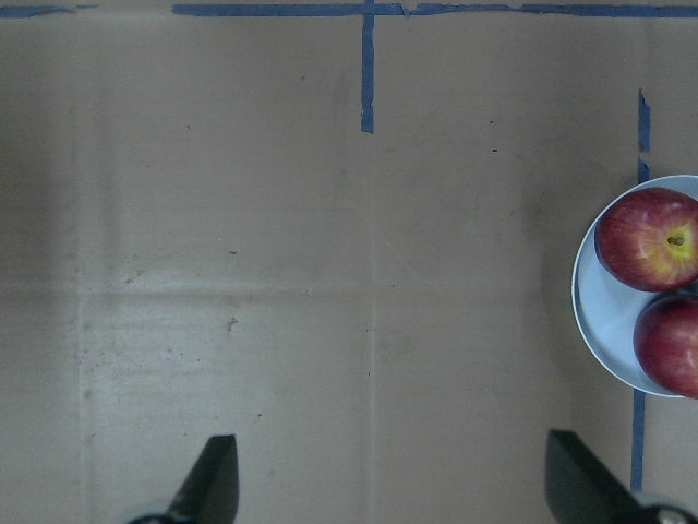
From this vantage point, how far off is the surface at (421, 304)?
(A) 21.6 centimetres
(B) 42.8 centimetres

(B) 42.8 centimetres

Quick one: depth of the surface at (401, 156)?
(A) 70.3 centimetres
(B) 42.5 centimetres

(B) 42.5 centimetres

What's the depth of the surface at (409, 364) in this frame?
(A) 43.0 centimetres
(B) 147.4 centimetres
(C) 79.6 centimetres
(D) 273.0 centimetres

(A) 43.0 centimetres

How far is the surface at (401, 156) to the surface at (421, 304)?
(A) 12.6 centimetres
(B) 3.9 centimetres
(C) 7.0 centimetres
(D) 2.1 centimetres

(A) 12.6 centimetres

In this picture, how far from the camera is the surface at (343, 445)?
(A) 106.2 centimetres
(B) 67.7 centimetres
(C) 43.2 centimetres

(C) 43.2 centimetres

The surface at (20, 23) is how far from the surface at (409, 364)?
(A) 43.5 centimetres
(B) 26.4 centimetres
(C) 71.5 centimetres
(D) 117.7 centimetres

(A) 43.5 centimetres

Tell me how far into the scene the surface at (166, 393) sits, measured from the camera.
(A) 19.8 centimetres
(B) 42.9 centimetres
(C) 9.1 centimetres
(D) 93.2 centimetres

(B) 42.9 centimetres

